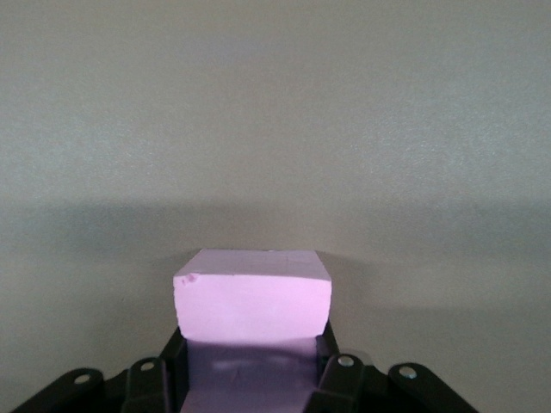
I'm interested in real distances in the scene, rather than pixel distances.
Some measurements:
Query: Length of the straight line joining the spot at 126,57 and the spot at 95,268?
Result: 0.123m
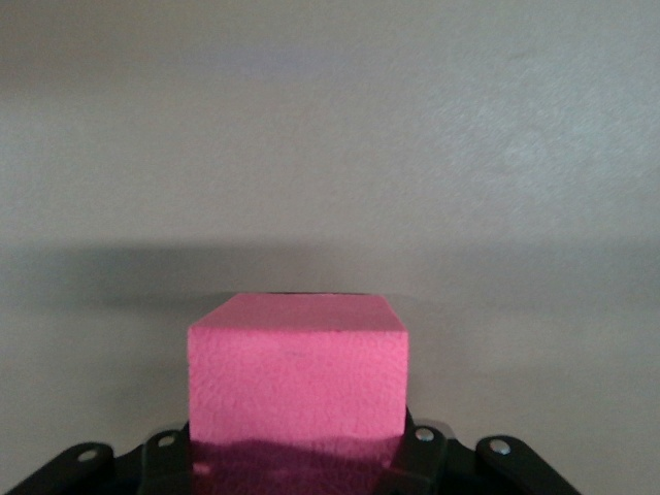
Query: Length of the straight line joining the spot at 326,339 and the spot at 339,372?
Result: 0.010m
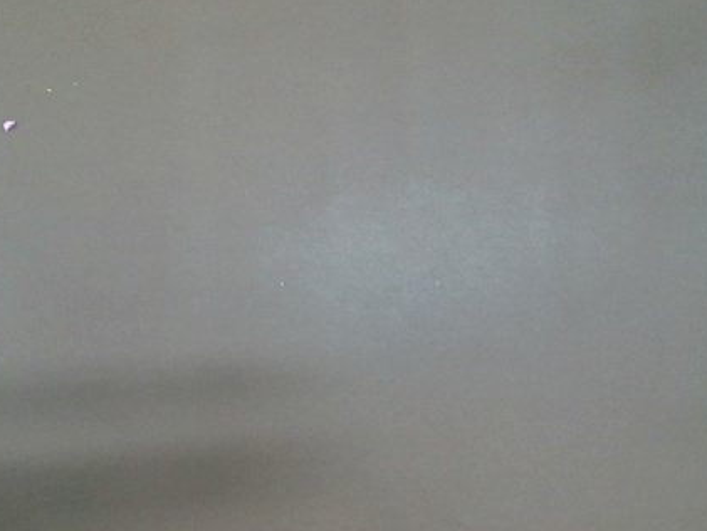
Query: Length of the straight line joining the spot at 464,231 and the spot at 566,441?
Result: 0.210m
